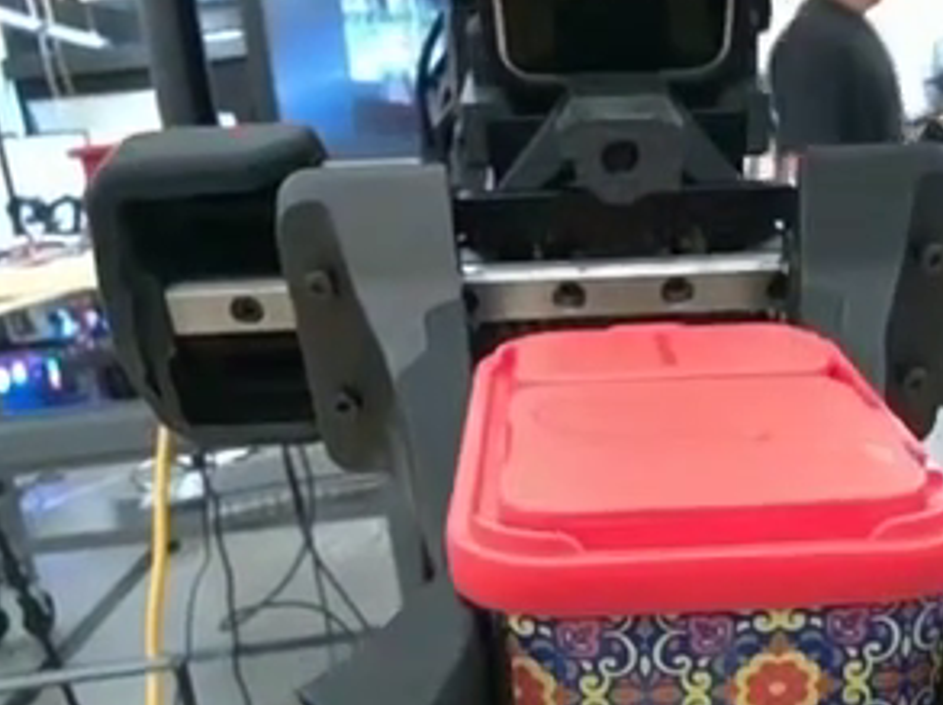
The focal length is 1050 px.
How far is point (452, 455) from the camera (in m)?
0.141
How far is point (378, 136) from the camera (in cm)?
90.5
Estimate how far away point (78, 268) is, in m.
1.969
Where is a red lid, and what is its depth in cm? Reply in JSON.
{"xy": [696, 478], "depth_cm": 9.1}
